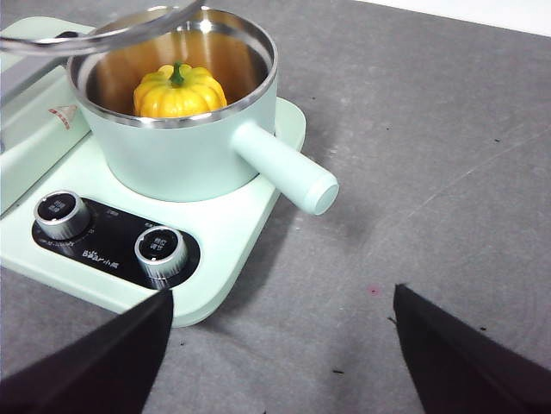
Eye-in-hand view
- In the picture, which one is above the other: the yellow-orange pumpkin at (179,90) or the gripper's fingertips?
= the yellow-orange pumpkin at (179,90)
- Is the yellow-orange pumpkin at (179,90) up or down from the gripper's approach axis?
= up
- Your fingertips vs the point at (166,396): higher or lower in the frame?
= higher
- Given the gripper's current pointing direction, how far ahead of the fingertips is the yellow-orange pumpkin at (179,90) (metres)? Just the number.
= 0.239
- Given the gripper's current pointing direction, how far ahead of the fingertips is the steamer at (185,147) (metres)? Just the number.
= 0.168
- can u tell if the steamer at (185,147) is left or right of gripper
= left
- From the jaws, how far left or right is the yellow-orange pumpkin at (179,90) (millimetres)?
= 88 left
